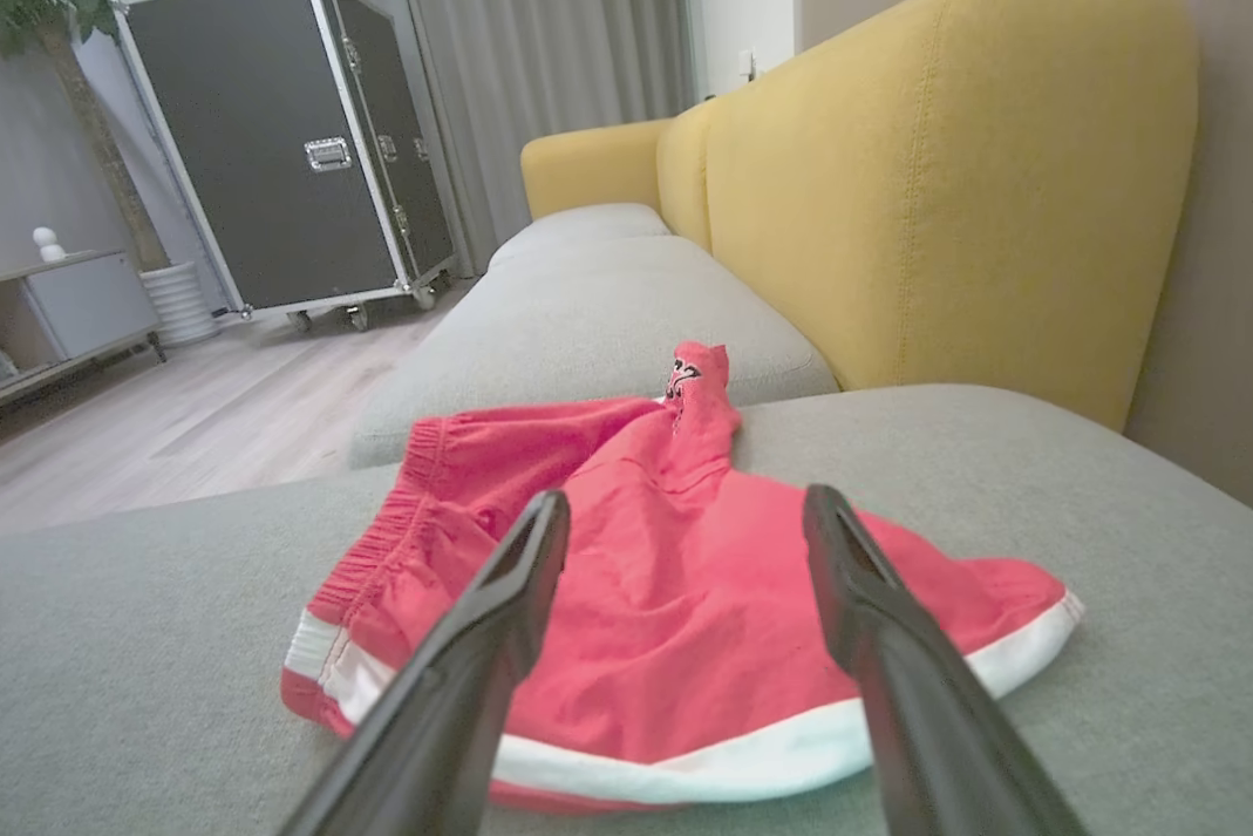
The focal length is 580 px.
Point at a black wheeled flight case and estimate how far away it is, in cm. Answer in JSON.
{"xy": [292, 145], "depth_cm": 211.6}
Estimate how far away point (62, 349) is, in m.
1.98
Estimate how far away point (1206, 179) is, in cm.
52.2
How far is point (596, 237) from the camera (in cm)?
168.5
